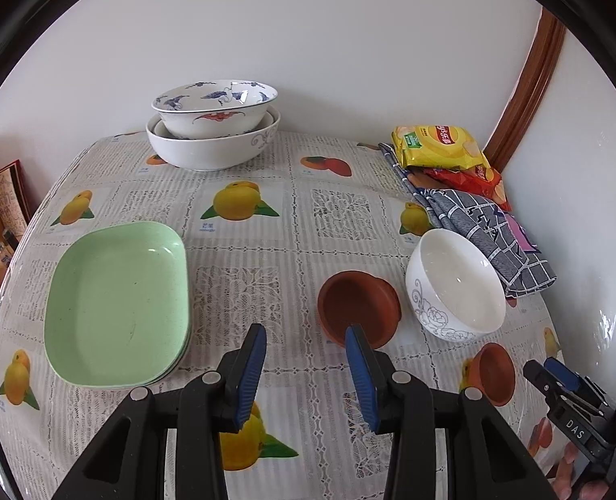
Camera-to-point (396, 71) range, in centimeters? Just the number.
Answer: 37.9
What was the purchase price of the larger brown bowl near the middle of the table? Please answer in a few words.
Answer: Cannot be determined from the photo.
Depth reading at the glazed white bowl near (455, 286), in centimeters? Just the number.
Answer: 24.4
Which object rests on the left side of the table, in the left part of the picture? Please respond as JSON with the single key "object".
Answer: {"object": "pale green shallow dish"}
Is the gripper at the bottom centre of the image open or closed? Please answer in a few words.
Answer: It is open.
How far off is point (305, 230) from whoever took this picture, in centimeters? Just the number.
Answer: 27.9
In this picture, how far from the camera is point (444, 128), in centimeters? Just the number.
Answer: 38.7
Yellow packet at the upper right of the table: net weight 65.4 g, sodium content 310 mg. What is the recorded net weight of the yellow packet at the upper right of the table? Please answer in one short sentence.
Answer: The recorded net weight of the yellow packet is 65.4 g.
